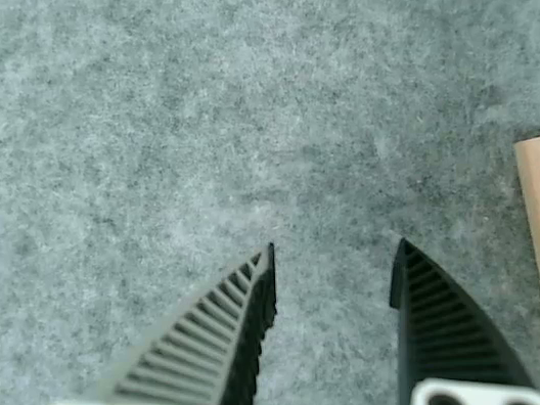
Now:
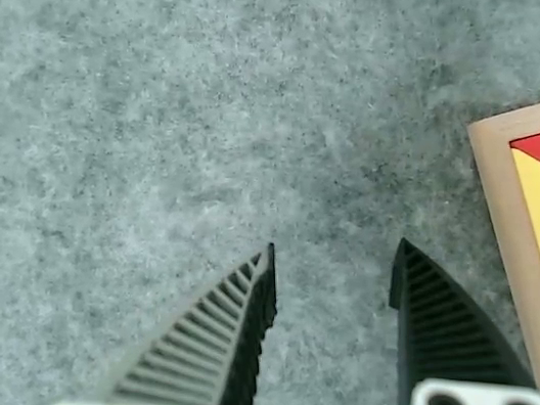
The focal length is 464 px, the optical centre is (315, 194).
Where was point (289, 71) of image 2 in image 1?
[344, 80]
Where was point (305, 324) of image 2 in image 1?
[341, 326]
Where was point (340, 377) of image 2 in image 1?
[370, 380]
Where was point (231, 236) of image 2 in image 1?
[275, 236]
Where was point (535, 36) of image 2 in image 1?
out of view
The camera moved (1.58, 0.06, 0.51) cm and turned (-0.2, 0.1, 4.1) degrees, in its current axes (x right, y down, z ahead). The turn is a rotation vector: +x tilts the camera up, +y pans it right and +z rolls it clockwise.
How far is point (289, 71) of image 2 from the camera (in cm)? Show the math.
In image 1: (344, 80)
Lens distortion: small
Without the rotation = (344, 80) rotated by (0.2, -0.1, -4.1) degrees = (335, 77)
Disparity in x = 335 - 289 = 46 px
Pixels from centre = 335 - 315 = 20 px
Depth = (focal length * move right - pixels from centre * move ahead) / disparity = (464 * 1.58 - 20 * 0.51) / 46 = (733.12 - 10.2) / 46 = 722.92 / 46 = 15.7 cm
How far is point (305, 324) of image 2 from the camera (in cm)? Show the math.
In image 1: (341, 326)
Lens distortion: small
Without the rotation = (341, 326) rotated by (0.2, -0.1, -4.1) degrees = (349, 322)
Disparity in x = 349 - 305 = 44 px
Pixels from centre = 349 - 315 = 34 px
Depth = (focal length * move right - pixels from centre * move ahead) / disparity = (464 * 1.58 - 34 * 0.51) / 44 = (733.12 - 17.34) / 44 = 715.78 / 44 = 16.3 cm
